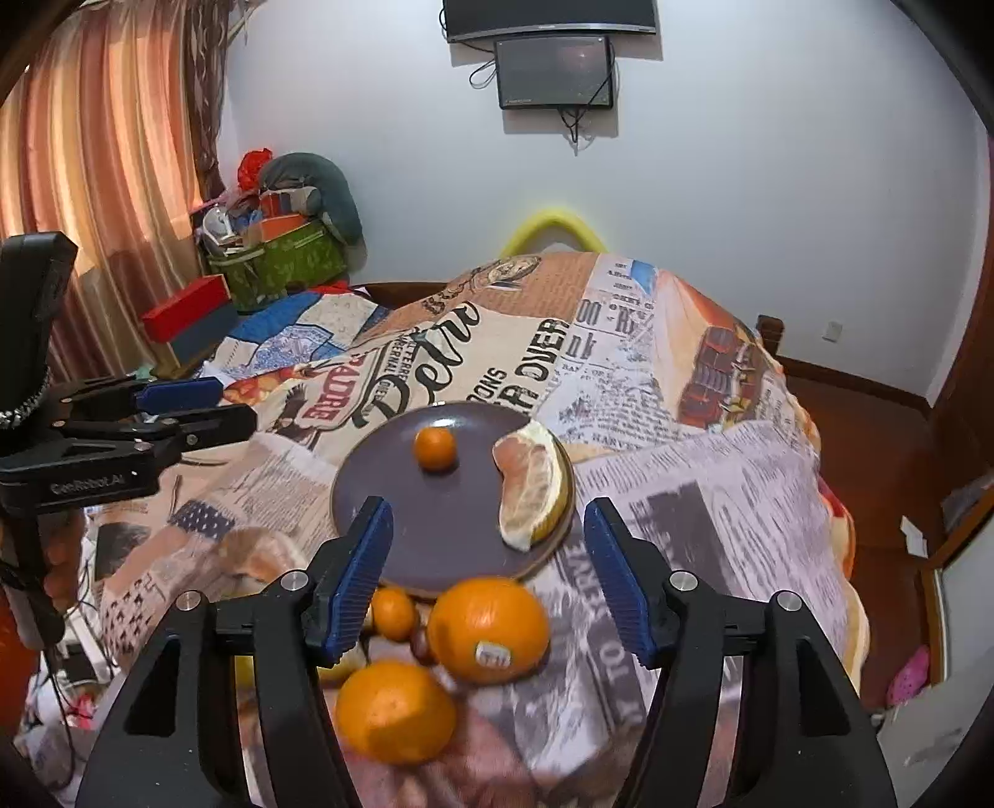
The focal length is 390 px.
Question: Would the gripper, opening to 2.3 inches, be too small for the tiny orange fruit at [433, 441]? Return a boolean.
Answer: False

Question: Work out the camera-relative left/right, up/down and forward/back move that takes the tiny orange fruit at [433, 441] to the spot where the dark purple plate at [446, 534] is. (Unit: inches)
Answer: right: 0.6, then down: 2.6, then back: 1.5

